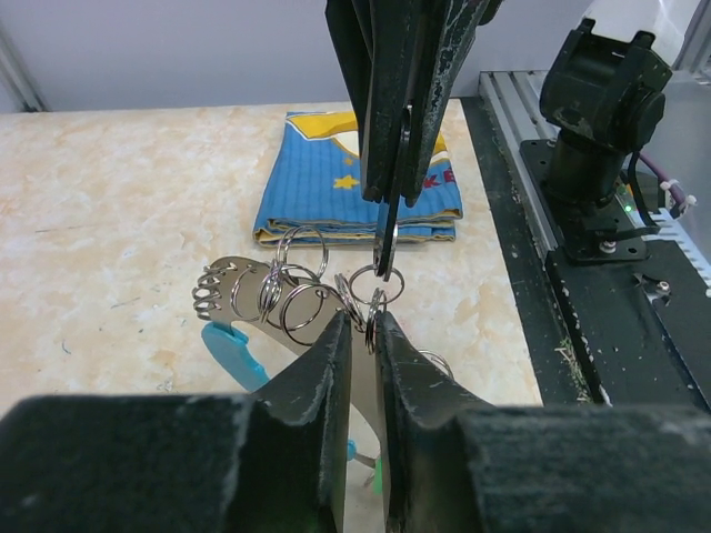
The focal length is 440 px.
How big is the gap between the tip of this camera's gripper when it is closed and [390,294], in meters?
0.217

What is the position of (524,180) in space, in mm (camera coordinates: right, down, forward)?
(176, -93, 466)

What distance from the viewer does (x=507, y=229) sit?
1.442ft

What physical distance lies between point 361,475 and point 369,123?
222 millimetres

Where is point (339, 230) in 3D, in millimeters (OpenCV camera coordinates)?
(-20, -34, 402)

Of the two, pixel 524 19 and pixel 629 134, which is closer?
pixel 629 134

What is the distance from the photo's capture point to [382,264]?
0.129 metres

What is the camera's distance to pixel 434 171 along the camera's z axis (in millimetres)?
448

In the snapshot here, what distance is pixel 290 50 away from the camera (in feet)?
2.094

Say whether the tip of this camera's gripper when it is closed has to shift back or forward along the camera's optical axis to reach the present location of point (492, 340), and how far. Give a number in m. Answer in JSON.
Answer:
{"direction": "forward", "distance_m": 0.179}

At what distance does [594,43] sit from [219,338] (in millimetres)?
341

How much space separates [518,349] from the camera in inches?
12.67

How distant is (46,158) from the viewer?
55.0cm

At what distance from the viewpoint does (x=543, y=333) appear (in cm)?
34.9

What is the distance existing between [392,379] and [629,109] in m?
0.334

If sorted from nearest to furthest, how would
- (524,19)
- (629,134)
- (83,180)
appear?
1. (629,134)
2. (83,180)
3. (524,19)

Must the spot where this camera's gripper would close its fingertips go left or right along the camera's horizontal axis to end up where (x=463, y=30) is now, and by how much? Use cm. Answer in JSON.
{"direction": "right", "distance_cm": 2.4}

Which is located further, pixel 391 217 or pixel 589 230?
pixel 589 230

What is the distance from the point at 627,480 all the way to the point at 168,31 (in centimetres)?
75.8

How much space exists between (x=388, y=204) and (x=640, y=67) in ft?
0.953

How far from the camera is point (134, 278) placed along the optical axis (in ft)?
1.286

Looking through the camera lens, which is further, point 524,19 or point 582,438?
point 524,19

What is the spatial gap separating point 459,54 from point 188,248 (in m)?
0.364

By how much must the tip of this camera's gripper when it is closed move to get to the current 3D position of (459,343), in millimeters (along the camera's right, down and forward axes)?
(73, 39, 179)

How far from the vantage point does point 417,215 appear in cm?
39.7

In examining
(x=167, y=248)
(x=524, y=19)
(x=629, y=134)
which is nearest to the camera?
(x=629, y=134)

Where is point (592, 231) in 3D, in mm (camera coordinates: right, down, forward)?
(204, -31, 379)
